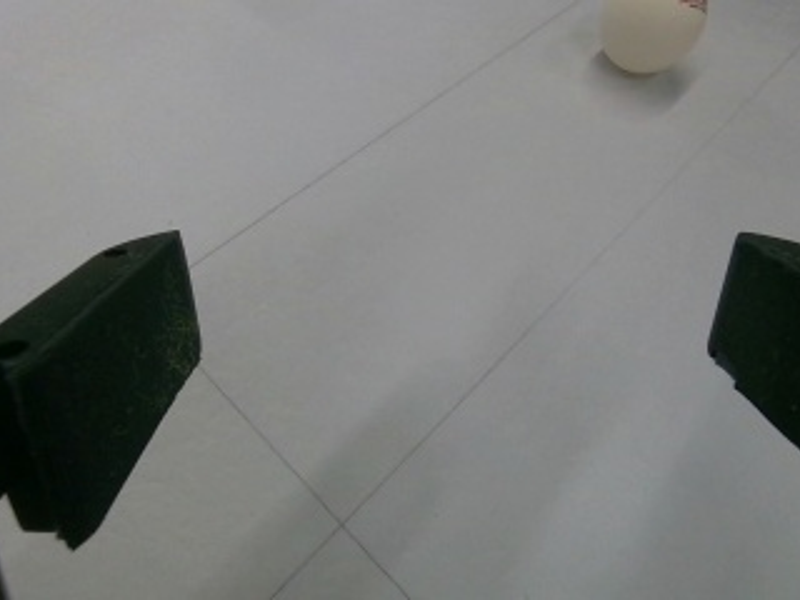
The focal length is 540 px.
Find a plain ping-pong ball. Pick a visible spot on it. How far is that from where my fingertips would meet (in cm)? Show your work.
Where the fingertips would meet: pixel (443, 276), depth: about 10.8 cm
Plain ping-pong ball: pixel (651, 28), depth: about 20.3 cm
Ahead = object depth - fingertip depth = 20.3 - 10.8 = 9.5 cm
Right of the fingertips: about 8.3 cm
Down from the fingertips: about -9.8 cm
Distance = sqrt(ahead^2 + right^2 + down^2) = sqrt(9.5^2 + 8.3^2 + (-9.8)^2) = 16.0 cm
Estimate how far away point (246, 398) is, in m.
0.15
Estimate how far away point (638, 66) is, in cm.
21.5
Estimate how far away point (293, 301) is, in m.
0.17
